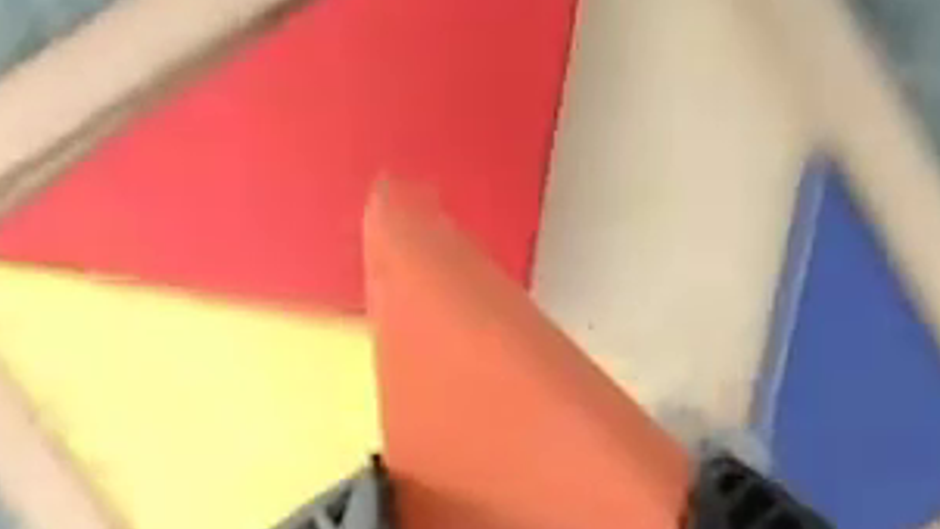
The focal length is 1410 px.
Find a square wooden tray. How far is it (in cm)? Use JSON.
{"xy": [670, 175], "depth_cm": 15.7}
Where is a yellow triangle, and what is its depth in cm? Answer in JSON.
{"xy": [166, 427], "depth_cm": 15.9}
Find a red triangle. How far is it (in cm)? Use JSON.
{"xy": [343, 113], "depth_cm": 15.3}
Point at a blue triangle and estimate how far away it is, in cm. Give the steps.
Location: (851, 378)
Edge pixels: (757, 410), (919, 318)
Apparent size = √((919 − 757)² + (410 − 318)²) = 186 px
Actual size ≈ 2.2 cm
Distance from the camera = focal length × actual size / apparent size = 1410 × 2.2 / 186 = 16.7 cm
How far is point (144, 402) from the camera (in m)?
0.158
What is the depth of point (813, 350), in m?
0.163
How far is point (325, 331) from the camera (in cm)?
15.7
